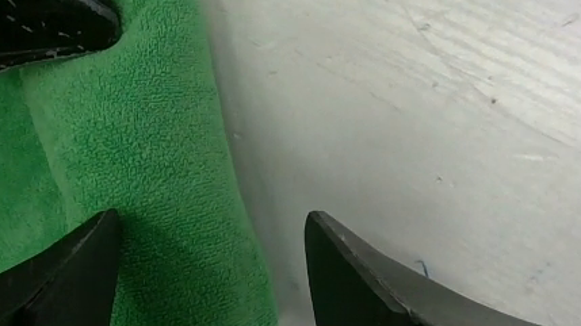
How far does the hand need to go straight ahead to be even with the green towel at pixel [26, 150]? No need to be exact. Answer in a sentence.
Ignoring sideways offset, the green towel at pixel [26, 150] is ahead of the fingertips along the gripper's axis by 4 cm.
Need the left-right offset of the green towel at pixel [26, 150] wrt the fingertips. No need to be exact. Answer in a sentence.
The lateral shift required before the jaws line up with the green towel at pixel [26, 150] is 7 cm left.
